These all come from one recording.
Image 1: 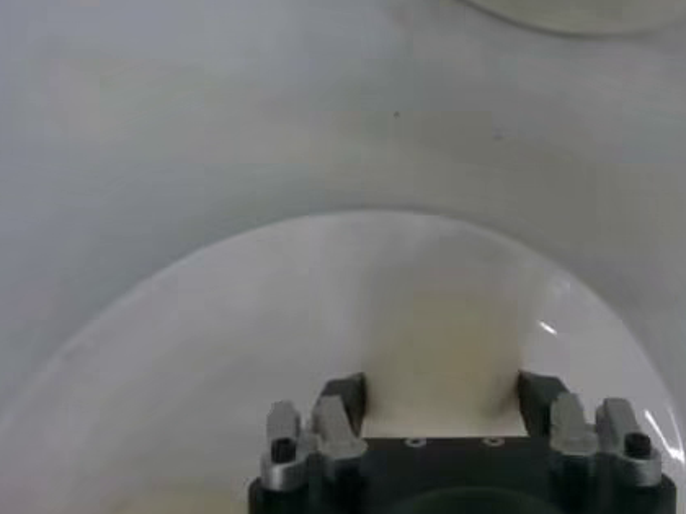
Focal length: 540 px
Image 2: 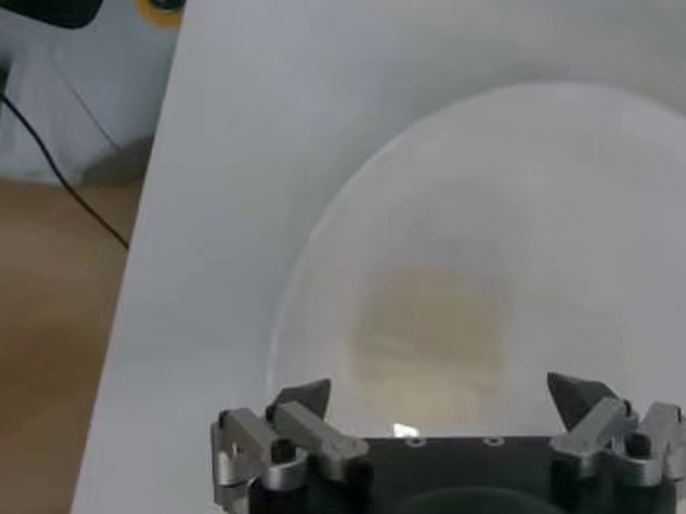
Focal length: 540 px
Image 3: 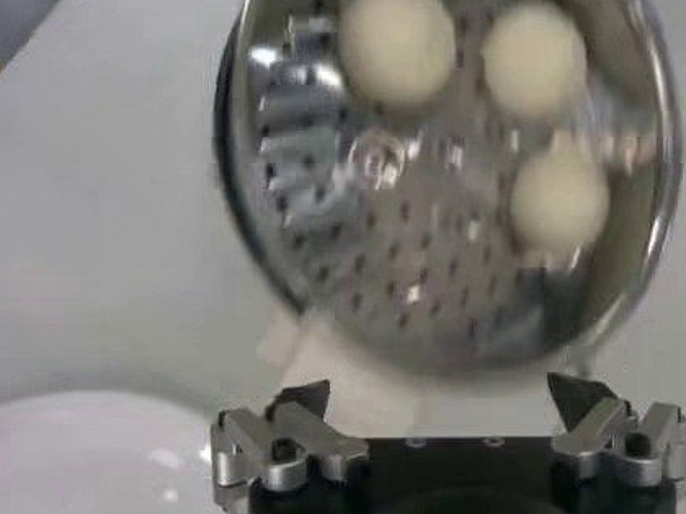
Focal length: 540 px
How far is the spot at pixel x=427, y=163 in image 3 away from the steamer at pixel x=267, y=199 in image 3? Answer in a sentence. I'd say 11.3cm.
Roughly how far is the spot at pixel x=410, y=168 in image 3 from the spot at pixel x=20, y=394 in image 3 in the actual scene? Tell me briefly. About 32.5cm, straight-line.
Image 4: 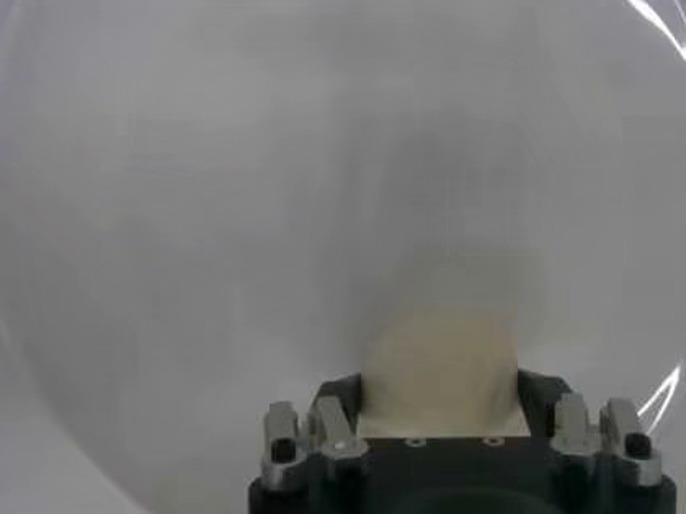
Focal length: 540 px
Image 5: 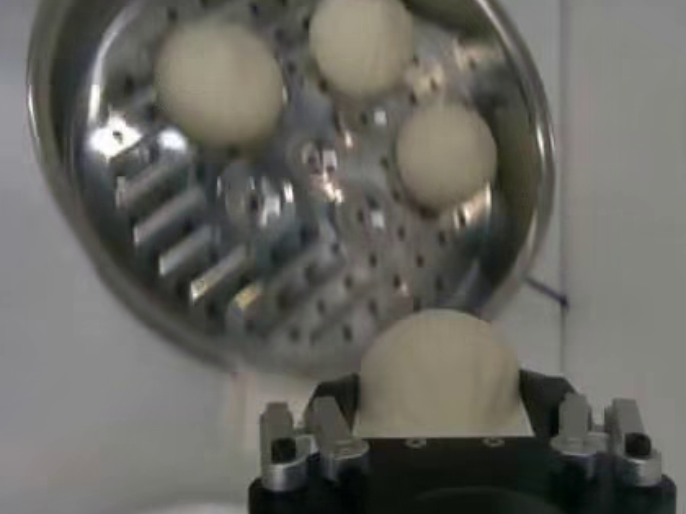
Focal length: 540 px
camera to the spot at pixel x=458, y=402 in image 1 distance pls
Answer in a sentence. It's 23.4cm away.
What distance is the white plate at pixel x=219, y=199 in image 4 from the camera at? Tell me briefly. 22.4cm, roughly.
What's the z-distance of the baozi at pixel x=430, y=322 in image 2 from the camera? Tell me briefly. Estimated at 28.4cm.
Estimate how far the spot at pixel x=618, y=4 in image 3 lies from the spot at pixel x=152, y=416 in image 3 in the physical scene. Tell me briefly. Roughly 44.8cm.
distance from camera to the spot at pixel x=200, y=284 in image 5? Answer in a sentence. It's roughly 34.0cm from the lens.
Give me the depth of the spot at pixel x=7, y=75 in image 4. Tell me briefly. 20.4cm.
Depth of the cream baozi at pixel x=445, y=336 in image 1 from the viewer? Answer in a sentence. The cream baozi at pixel x=445, y=336 in image 1 sits about 23.3cm away.
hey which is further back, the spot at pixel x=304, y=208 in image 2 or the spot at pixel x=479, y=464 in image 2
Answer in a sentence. The more distant is the spot at pixel x=304, y=208 in image 2.
